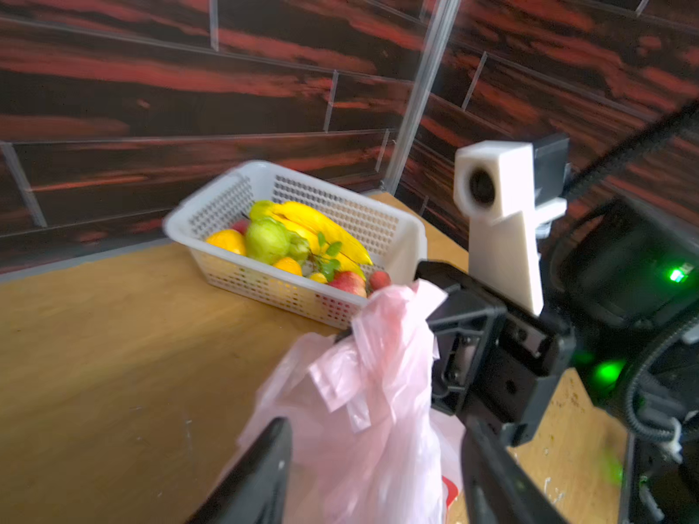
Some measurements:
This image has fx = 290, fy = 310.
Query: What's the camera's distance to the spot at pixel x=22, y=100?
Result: 0.349 meters
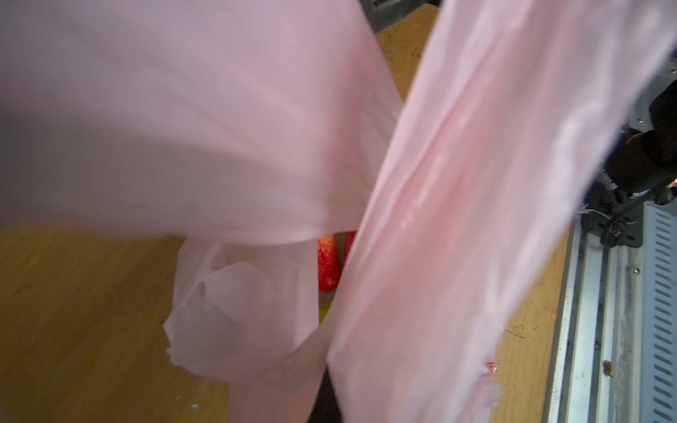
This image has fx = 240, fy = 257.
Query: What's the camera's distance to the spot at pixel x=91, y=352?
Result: 0.274 meters
